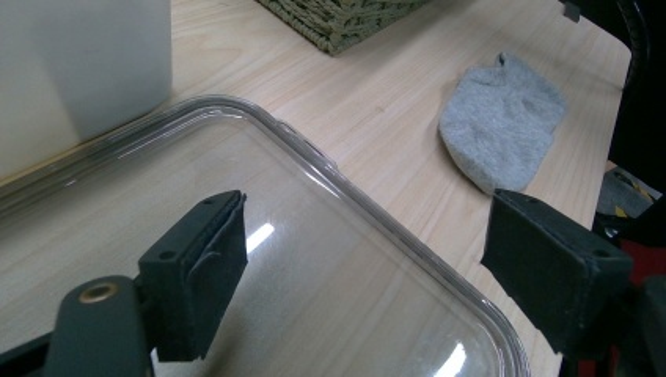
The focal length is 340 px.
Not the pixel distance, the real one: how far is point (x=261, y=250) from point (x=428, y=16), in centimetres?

Around 26.6 centimetres, point to point.

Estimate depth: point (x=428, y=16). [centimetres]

I'd estimate 30.3 centimetres.

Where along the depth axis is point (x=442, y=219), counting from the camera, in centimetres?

Point (x=442, y=219) sits about 18.3 centimetres away.

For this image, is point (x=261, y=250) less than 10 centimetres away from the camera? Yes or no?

no

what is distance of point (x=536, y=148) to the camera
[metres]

It's 0.224 metres away.

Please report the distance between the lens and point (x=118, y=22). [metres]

It's roughly 0.115 metres from the lens.

